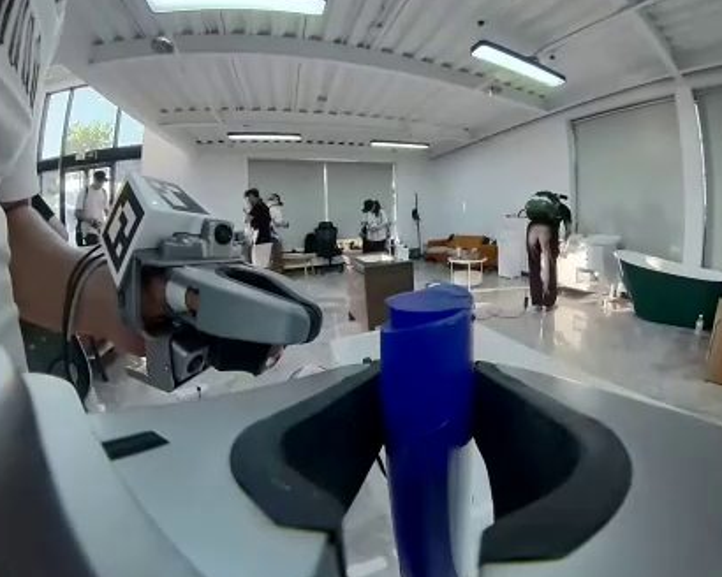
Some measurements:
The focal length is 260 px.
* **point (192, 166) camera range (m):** 4.9
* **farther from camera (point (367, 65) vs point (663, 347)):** point (367, 65)
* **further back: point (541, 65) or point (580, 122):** point (580, 122)
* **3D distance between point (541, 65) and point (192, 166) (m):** 6.2
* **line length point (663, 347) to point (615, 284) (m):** 1.4
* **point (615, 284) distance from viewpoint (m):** 2.4
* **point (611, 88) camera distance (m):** 1.7
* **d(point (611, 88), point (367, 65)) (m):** 3.0
